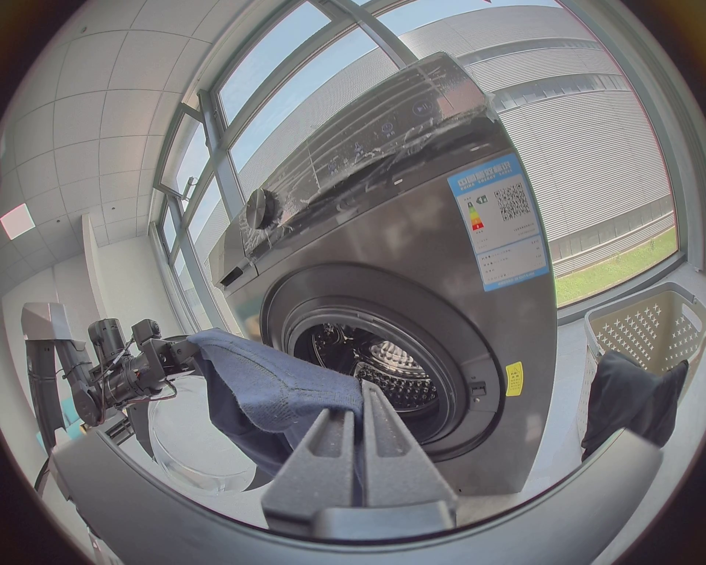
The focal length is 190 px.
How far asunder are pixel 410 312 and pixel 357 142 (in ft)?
0.630

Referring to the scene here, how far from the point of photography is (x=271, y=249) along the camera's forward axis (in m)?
0.273

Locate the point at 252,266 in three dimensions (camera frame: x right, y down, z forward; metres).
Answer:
(-0.176, -0.029, 0.310)

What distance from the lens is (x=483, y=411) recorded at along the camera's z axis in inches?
8.01

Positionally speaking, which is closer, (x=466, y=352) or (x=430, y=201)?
(x=430, y=201)

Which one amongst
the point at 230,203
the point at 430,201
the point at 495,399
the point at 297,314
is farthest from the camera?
the point at 230,203

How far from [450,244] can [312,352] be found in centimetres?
37.5

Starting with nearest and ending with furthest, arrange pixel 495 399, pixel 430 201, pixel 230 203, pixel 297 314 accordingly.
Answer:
pixel 430 201
pixel 495 399
pixel 297 314
pixel 230 203

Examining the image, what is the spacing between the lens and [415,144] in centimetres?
14.0

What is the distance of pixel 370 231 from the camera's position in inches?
7.71

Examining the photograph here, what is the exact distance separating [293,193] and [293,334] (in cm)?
23.4

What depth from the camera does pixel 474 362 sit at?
7.62 inches

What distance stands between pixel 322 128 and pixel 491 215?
0.201m

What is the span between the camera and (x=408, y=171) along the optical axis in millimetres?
157

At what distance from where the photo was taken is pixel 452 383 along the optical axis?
0.216 metres

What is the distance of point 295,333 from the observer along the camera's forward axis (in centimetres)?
32.4

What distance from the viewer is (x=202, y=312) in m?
2.317

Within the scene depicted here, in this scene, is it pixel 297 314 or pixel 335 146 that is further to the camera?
pixel 297 314

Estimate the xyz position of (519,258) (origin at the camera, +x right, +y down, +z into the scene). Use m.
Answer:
(0.149, -0.021, 0.137)

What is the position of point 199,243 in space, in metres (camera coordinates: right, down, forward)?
(-1.970, -0.504, 2.022)

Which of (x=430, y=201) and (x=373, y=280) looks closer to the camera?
(x=430, y=201)

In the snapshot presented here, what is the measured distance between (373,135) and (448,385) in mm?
303

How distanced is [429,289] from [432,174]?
0.112 metres
